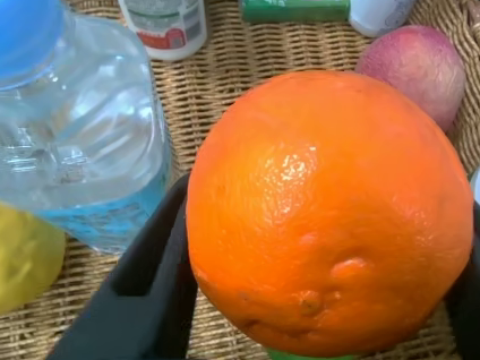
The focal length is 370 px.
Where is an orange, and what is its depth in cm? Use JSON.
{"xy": [331, 199], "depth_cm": 6.8}
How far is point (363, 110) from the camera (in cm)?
7.5
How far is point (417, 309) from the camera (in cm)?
7.8
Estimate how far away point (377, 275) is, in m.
0.072
